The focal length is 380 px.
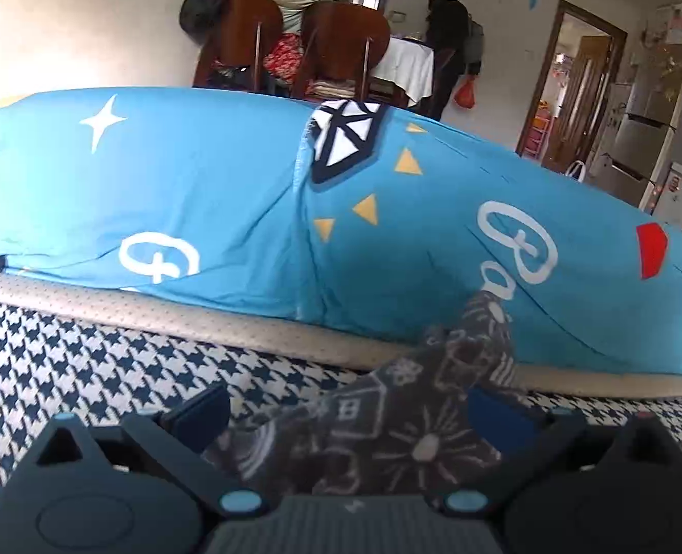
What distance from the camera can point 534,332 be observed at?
0.307 m

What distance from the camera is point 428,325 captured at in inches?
11.80

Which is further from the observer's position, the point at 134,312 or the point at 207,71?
the point at 207,71

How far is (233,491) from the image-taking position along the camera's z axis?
0.199 feet

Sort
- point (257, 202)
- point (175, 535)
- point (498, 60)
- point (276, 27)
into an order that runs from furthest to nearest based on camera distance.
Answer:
point (498, 60), point (276, 27), point (257, 202), point (175, 535)

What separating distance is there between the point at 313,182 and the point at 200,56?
1519 millimetres

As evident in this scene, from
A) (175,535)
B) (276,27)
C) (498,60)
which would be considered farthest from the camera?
(498,60)

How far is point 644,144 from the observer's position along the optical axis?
1.625 meters

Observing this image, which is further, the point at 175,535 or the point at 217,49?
the point at 217,49

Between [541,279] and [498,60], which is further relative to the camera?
[498,60]

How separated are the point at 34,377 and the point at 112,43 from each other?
50.26 inches

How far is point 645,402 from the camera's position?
0.298m

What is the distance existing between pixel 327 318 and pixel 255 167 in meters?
0.127

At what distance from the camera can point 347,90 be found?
1439 millimetres

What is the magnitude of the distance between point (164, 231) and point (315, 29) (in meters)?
1.358

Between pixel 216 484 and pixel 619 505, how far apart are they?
0.248ft

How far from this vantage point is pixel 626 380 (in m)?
0.311

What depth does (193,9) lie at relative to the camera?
1.149m

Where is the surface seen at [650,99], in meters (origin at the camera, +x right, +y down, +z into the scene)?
(1.849, -1.125, 1.553)

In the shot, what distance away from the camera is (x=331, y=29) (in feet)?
4.086

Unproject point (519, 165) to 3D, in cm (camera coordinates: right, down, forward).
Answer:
(14.8, -9.5, 28.5)

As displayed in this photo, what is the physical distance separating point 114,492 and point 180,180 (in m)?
0.254

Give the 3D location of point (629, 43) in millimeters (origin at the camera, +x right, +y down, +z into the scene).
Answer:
(2943, -2516, 2550)
